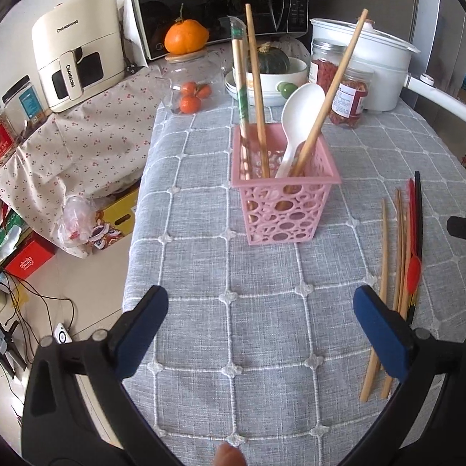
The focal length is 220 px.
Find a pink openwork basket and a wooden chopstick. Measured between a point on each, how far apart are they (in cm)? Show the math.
Pink openwork basket: pixel (278, 214), depth ≈ 18.5 cm
Wooden chopstick: pixel (260, 118), depth ≈ 17.1 cm
Offset in the image plane ≈ 8.2 cm
Depth offset = 18.5 − 17.1 = 1.4 cm
Total distance = √(offset in the image plane² + depth offset²) = √(8.2² + 1.4²) = 8.3 cm
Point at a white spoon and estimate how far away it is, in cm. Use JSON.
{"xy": [302, 107], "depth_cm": 16.2}
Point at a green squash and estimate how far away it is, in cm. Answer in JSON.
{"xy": [274, 62], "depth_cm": 32.1}
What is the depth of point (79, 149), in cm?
37.7
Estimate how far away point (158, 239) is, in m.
0.231
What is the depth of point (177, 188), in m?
0.270
